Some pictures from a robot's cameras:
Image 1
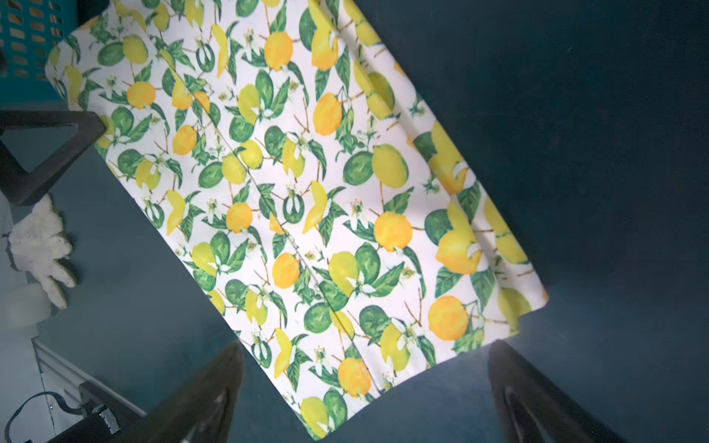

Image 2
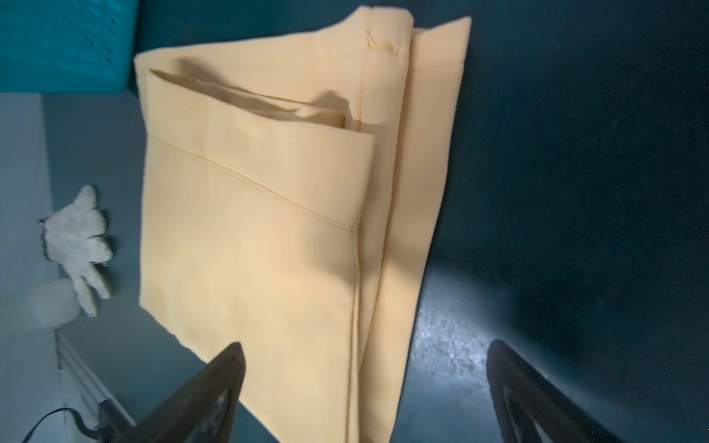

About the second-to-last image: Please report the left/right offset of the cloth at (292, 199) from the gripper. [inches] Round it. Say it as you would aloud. Left two inches
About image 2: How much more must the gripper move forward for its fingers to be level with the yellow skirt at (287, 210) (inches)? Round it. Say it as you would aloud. Two inches
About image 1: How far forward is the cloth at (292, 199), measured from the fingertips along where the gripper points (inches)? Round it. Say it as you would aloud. Four inches
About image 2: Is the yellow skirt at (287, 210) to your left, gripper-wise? Yes
